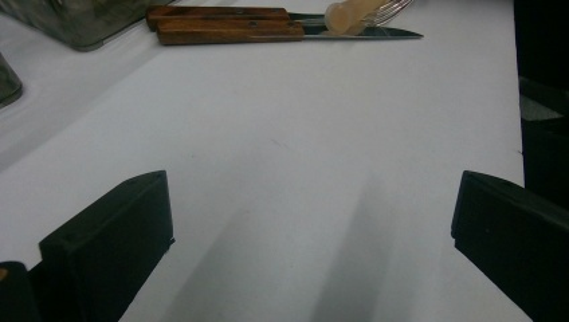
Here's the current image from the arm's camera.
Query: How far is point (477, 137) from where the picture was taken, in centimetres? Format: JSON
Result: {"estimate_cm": 18.2}
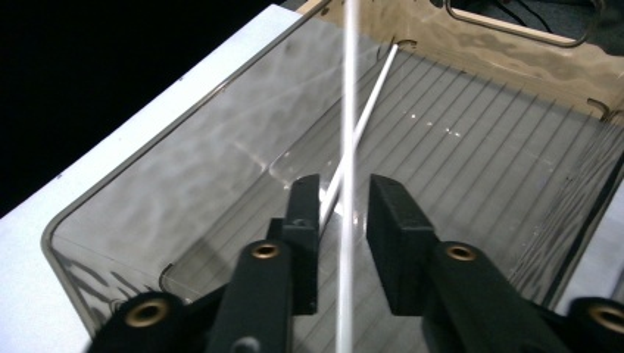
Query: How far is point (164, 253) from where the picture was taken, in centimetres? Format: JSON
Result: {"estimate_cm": 18.3}
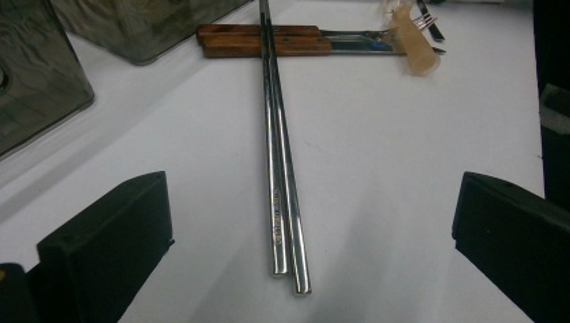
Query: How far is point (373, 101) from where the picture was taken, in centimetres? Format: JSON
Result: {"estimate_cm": 20.5}
